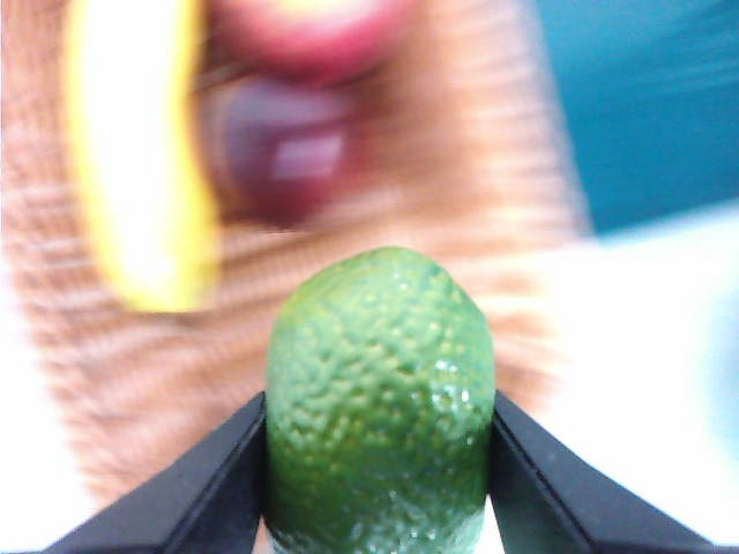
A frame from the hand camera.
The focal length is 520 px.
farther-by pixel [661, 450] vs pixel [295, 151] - 84 mm
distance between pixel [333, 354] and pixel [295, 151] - 115 mm
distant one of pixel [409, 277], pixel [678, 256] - pixel [678, 256]
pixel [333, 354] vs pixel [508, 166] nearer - pixel [333, 354]
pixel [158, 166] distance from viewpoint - 206 mm
